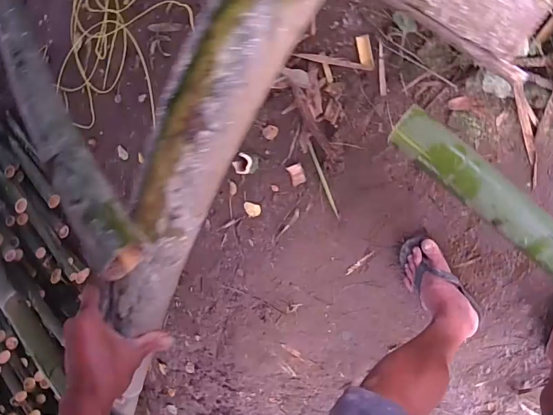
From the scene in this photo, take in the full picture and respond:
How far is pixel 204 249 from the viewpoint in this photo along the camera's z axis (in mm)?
1174

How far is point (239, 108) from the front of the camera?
0.255 meters

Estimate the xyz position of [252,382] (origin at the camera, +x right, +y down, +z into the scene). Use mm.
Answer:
(-95, 515, 1198)

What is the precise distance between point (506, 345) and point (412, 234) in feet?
1.098

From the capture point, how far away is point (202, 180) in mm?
294

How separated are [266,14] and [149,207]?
0.542 feet

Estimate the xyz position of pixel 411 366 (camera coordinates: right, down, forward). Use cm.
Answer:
(19.9, 25.2, 60.9)

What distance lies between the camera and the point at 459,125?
0.734 meters

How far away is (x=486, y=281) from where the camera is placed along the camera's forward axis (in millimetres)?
791

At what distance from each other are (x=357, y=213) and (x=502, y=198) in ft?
1.575

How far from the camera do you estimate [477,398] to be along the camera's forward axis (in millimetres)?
878

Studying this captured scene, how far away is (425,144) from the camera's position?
474 mm

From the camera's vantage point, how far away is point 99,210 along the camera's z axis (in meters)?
0.300

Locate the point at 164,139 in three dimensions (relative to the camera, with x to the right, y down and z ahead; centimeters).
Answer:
(-7.5, -4.3, 27.0)

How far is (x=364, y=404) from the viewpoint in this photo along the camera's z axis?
50.6 cm

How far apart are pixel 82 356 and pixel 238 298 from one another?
802 mm

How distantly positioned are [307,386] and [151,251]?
3.003ft
